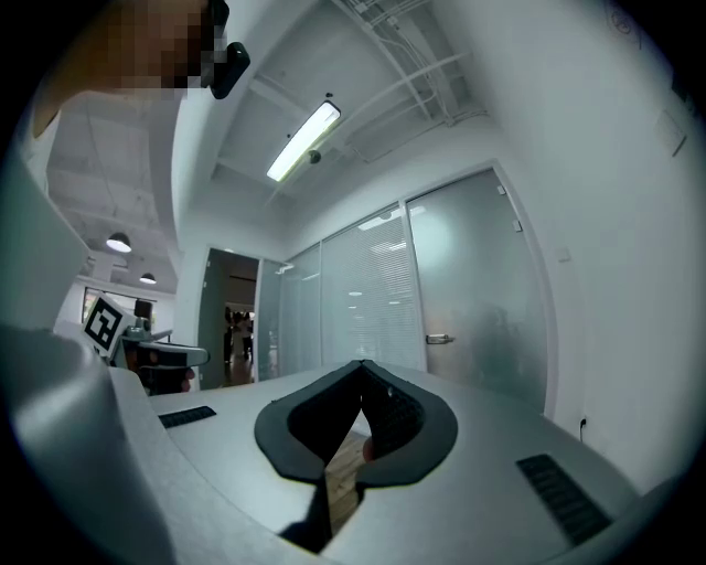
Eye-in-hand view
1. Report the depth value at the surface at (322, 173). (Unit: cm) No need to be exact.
243cm.
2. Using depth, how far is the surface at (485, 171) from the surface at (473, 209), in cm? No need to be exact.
38cm.
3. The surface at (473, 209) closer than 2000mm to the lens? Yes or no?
Yes.
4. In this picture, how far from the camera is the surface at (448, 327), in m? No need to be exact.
1.09m.
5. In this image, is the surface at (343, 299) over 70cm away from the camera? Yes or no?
Yes.
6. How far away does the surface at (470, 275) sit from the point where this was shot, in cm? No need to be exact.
105cm.
